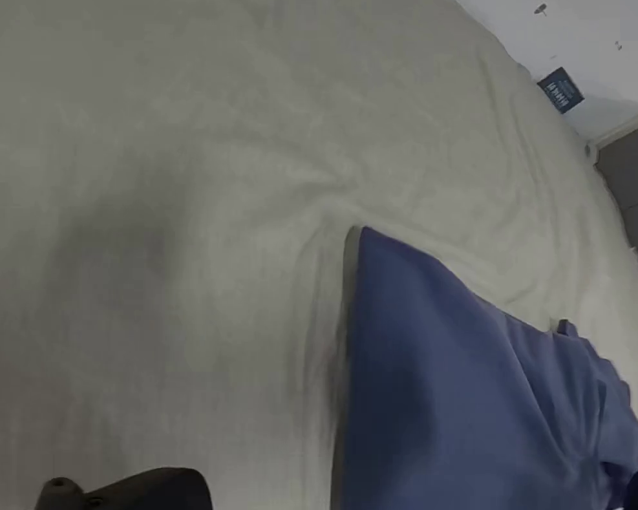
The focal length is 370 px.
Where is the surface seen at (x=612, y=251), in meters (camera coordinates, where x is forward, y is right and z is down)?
(0.621, 0.627, -0.021)

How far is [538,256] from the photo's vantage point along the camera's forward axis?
1.121 feet

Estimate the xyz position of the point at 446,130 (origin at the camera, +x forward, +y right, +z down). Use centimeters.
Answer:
(31.9, 11.3, -11.9)

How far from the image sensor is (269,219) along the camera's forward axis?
16.9 centimetres

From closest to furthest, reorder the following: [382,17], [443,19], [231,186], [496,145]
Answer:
[231,186]
[382,17]
[496,145]
[443,19]

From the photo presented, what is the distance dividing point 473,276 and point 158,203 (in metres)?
0.209

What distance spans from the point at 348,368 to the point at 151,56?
0.184 metres

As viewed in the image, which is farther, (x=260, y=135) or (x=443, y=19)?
(x=443, y=19)

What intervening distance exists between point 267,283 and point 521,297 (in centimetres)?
23.6

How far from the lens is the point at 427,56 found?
37.7 centimetres

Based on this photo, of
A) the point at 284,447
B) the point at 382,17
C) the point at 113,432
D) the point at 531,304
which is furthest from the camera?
the point at 382,17

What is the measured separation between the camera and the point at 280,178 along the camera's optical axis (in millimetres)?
182

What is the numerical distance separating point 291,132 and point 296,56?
0.072 metres

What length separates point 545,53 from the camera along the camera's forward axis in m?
0.920

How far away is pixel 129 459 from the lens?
0.099 meters

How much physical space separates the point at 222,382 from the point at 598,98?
145.8 cm

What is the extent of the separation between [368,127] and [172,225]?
0.510 ft

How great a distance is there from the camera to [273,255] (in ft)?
0.535

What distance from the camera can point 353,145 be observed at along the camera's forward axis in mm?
225

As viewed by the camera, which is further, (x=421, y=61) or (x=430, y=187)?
(x=421, y=61)

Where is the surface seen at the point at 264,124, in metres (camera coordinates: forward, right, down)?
(0.189, -0.031, -0.068)

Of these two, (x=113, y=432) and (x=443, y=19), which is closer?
(x=113, y=432)

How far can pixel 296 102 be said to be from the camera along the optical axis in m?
0.210
